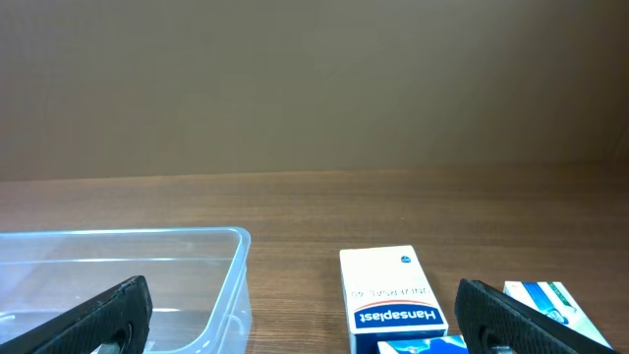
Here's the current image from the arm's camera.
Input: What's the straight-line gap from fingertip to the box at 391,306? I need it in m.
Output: 0.212 m
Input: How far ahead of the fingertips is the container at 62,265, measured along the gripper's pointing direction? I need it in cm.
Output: 17.8 cm
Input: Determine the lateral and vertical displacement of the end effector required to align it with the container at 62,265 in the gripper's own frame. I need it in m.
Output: Left by 0.252 m and down by 0.144 m
